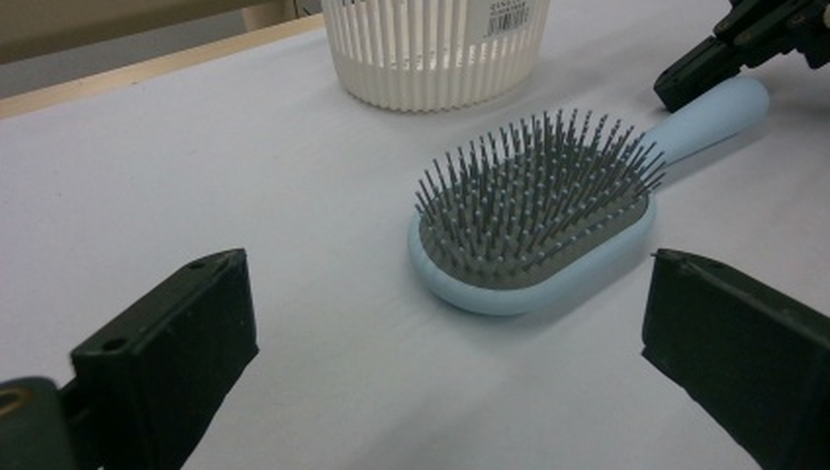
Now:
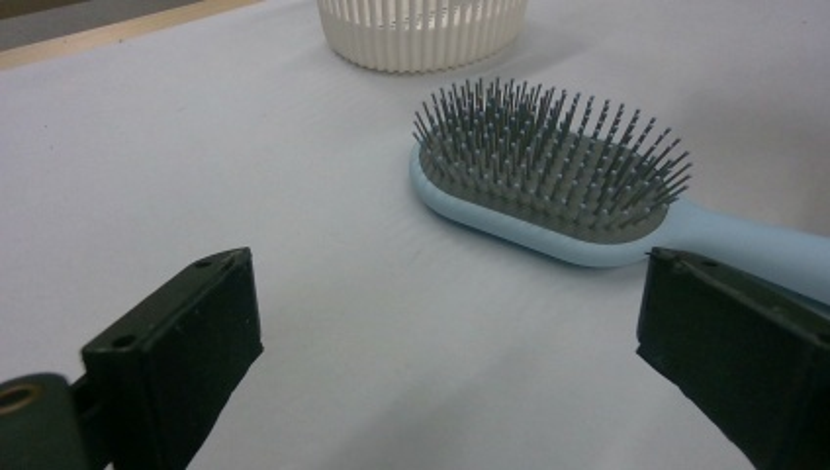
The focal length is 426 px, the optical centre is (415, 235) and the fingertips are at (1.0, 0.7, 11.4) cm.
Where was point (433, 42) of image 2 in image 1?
[447, 80]
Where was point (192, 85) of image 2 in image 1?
[205, 126]
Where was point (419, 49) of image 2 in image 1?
[433, 88]
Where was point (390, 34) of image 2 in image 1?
[403, 73]
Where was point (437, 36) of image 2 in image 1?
[451, 74]
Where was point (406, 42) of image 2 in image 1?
[419, 81]
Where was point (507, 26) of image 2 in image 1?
[522, 63]
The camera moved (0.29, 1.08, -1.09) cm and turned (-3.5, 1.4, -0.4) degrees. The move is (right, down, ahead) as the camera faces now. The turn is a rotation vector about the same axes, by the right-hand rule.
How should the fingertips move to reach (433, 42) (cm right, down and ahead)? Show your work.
Same point in image 1: (447, 80)
Lens distortion: small
Without the rotation = (447, 80) rotated by (3.5, -1.4, 0.4) degrees = (438, 50)
Parallax in y = 50 − 42 = 8 px, too small to triangulate
Depth ≈ 25.7 cm
Right of the camera = (x − centre x) × depth / focal length = (433 − 415) × 25.7 / 426 = 1.1 cm
Down from the camera = (y − centre y) × depth / focal length = (42 − 235) × 25.7 / 426 = -11.6 cm
Offset = (right, down, depth) − fingertips = (1.1, -11.6, 25.7) − (1.0, 0.7, 11.4) = (0.1, -12.3, 14.3) cm
Between the fingers? no
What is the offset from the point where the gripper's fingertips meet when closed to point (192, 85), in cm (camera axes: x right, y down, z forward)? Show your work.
Same point in image 1: (205, 126)
Lens distortion: small, but the shift is too small to rely on once the turn is undone
Depth ≈ 27.5 cm
Right of the camera ≈ -14.5 cm
Down from the camera ≈ -9.8 cm
Offset = (right, down, depth) − fingertips = (-14.5, -9.8, 27.5) − (1.0, 0.7, 11.4) = (-15.5, -10.5, 16.1) cm
Between the fingers? no
